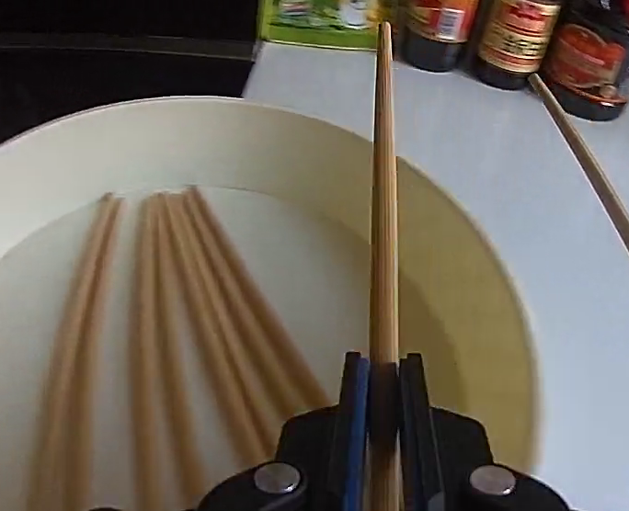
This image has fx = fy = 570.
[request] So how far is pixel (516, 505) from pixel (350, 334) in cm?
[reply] 20.5 centimetres
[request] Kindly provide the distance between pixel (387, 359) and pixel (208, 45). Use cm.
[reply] 45.0 centimetres
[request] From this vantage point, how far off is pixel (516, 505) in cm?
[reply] 7.0 centimetres
